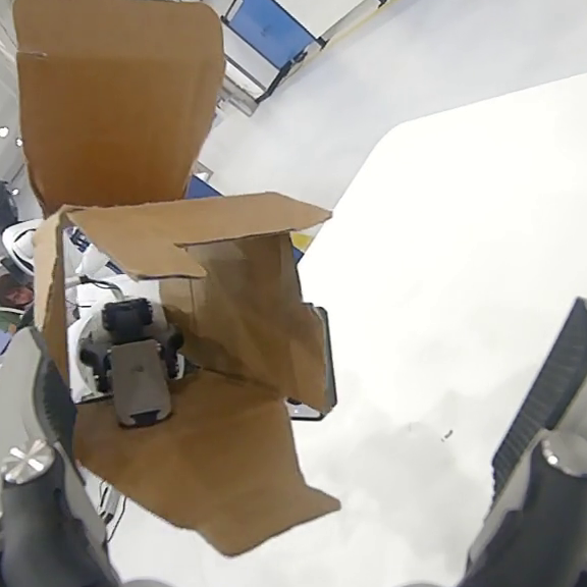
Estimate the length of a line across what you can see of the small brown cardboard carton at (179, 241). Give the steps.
Physical size ≈ 18.3 cm
Endpoints: (162, 2), (201, 534)
Size in pixels = √((201 − 162)² + (534 − 2)²) = 533 px
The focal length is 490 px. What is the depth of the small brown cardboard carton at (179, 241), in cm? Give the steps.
Distance = focal length × physical size ÷ size in pixels = 490 × 18.3 ÷ 533 = 16.8 cm
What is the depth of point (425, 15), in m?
3.190
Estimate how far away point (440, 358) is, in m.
0.437
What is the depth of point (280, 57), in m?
5.445
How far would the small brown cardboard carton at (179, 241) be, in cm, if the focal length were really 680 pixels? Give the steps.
Distance = focal length × physical size ÷ size in pixels = 680 × 18.3 ÷ 533 = 23.3 cm
